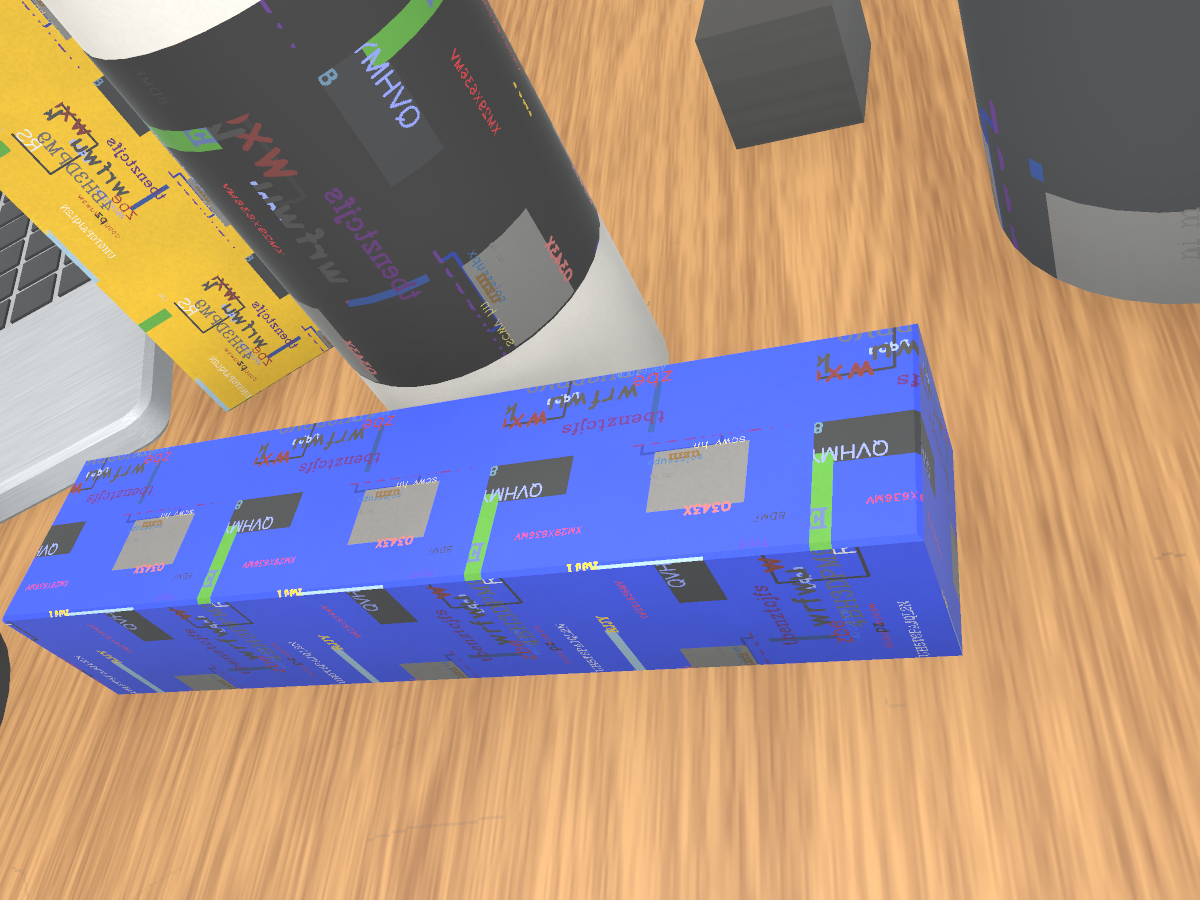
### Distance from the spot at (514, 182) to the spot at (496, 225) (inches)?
0.3 inches.

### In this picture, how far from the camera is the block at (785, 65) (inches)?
10.2 inches.

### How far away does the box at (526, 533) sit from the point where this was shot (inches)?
7.1 inches.

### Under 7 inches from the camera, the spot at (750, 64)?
No.

